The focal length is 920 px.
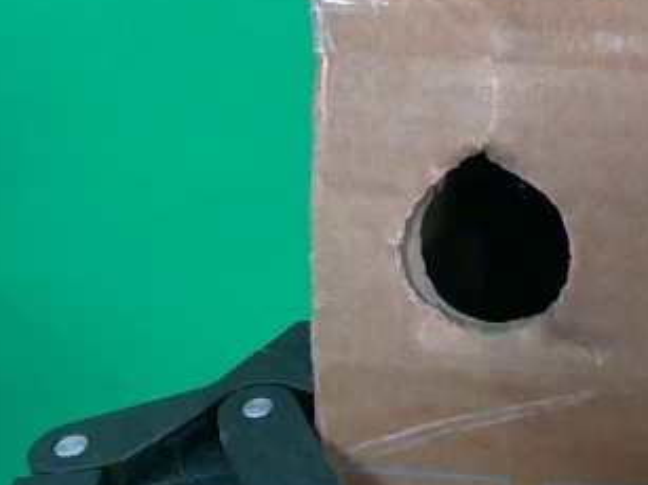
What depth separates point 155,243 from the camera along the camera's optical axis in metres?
0.531

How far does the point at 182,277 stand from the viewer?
1.715 ft

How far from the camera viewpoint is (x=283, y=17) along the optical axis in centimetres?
52.8

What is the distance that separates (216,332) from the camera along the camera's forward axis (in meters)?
0.513

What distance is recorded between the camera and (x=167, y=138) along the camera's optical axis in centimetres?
53.8

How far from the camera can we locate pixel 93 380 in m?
0.530

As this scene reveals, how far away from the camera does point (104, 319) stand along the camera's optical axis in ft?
1.750

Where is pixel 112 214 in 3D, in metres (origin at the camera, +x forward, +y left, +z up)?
(0.541, 0.112, 0.016)

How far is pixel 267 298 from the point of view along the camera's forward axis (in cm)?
50.7

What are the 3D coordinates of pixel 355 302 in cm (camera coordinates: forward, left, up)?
(10.9, -0.4, -0.7)

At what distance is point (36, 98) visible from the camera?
1.856 ft

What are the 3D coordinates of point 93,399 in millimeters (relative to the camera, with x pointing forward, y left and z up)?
(528, 119, -85)
